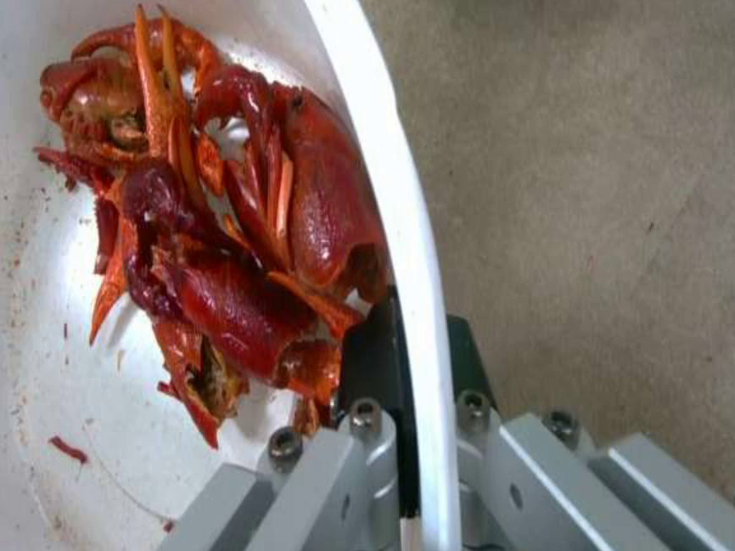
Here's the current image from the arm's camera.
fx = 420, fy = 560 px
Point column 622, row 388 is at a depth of 66 cm.
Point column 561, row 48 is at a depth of 65 cm.
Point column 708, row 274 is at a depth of 60 cm.
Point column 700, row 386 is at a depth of 62 cm.
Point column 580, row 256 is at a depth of 66 cm.
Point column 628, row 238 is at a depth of 63 cm.
